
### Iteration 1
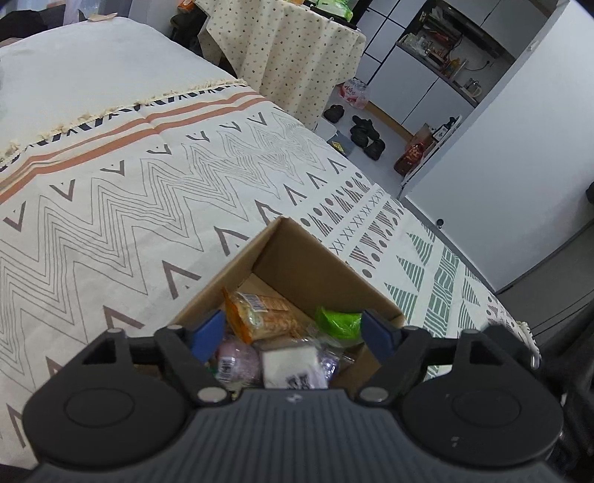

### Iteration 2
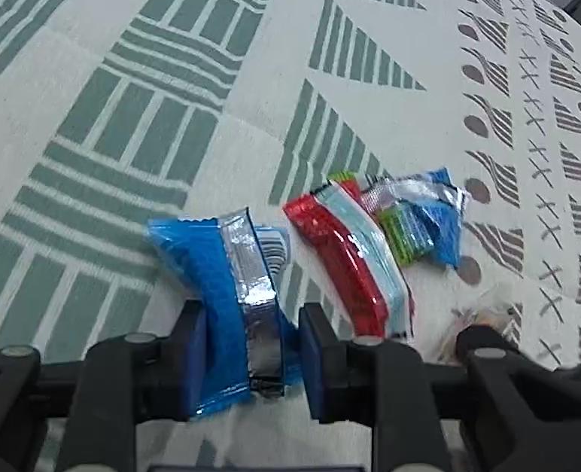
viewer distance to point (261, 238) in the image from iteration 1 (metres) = 0.222
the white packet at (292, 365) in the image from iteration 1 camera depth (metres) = 0.209
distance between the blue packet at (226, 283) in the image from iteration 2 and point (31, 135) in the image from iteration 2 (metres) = 0.091
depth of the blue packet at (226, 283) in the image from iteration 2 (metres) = 0.142
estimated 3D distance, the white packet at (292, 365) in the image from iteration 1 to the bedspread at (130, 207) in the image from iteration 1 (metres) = 0.253
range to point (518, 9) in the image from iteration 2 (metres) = 0.412
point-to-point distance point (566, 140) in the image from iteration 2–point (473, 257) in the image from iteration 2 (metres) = 0.158
